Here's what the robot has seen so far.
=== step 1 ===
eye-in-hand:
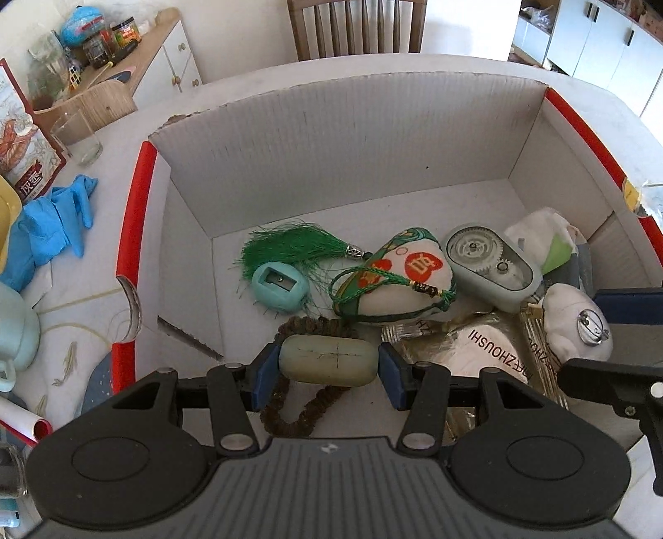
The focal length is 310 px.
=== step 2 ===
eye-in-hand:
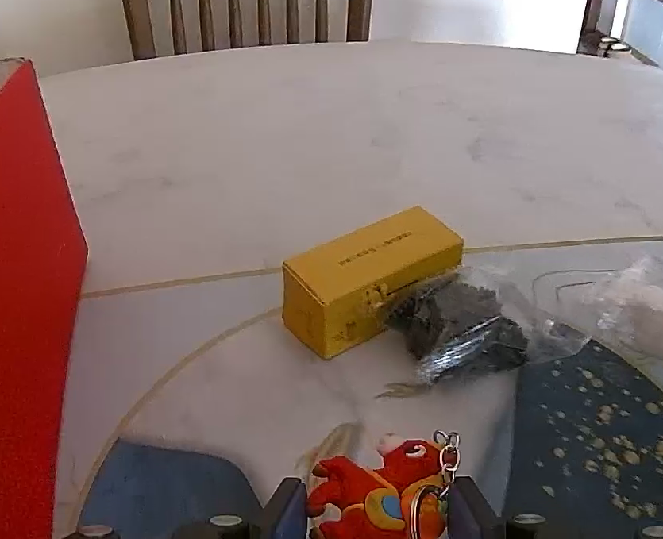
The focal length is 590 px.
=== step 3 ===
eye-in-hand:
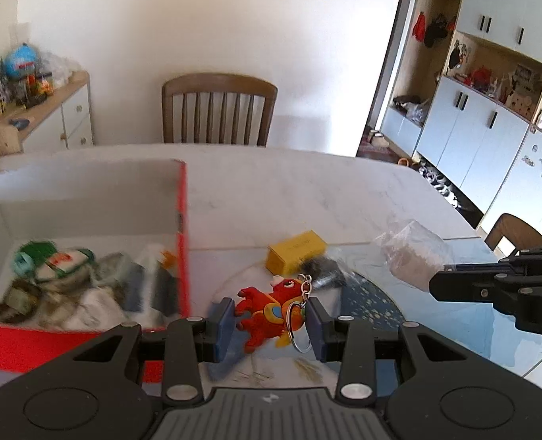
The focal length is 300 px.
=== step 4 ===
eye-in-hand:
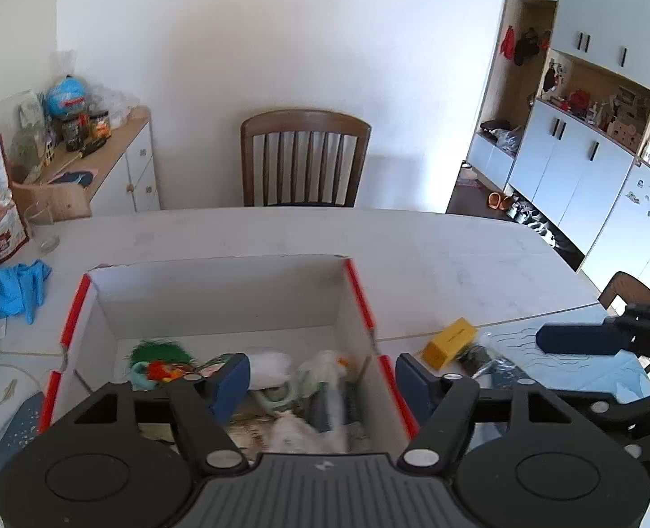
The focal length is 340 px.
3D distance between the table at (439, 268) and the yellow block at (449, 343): 19 cm
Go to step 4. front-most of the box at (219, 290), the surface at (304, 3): the box at (219, 290)
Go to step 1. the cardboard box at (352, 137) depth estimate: 19 cm
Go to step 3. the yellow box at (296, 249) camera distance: 36 cm
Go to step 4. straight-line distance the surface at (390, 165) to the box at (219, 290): 119 cm
